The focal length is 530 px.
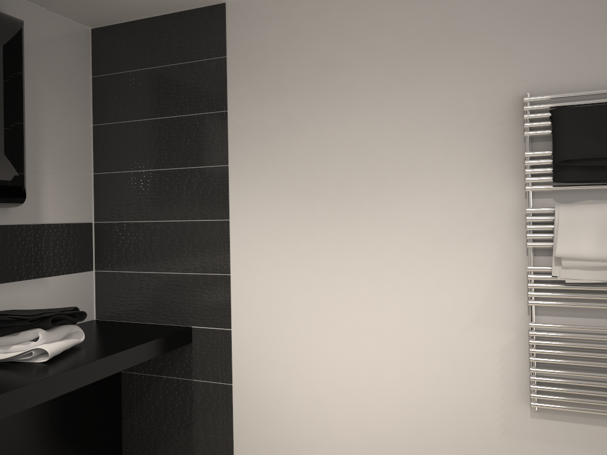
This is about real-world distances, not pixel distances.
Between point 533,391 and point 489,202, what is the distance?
0.79 metres

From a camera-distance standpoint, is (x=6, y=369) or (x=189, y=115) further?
(x=189, y=115)

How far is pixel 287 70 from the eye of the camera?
2572 millimetres

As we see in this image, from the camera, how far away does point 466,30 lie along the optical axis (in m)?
2.26

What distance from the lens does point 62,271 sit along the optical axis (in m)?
2.81

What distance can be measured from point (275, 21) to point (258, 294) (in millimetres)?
1356

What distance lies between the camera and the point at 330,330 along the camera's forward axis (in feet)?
8.15

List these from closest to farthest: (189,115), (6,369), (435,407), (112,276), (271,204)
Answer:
1. (6,369)
2. (435,407)
3. (271,204)
4. (189,115)
5. (112,276)

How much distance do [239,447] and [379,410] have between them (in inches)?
30.6

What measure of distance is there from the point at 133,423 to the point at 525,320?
213 centimetres

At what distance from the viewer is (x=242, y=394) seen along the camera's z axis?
105 inches

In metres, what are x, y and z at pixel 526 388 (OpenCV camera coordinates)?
(0.92, 0.74, 2.16)

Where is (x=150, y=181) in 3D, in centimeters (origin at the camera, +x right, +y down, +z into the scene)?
(-83, -16, 287)

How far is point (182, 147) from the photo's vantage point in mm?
2796

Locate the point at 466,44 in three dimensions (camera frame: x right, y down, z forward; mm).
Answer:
(699, -711, 2257)

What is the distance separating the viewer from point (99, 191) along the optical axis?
3.01 meters

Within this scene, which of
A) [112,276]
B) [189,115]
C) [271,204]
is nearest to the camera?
[271,204]

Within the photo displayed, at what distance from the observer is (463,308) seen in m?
2.26

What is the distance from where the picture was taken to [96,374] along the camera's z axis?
214 cm

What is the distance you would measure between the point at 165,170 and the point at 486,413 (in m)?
1.96

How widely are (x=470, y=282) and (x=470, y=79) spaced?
873 mm

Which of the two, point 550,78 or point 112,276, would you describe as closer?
point 550,78

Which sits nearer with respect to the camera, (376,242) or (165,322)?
(376,242)
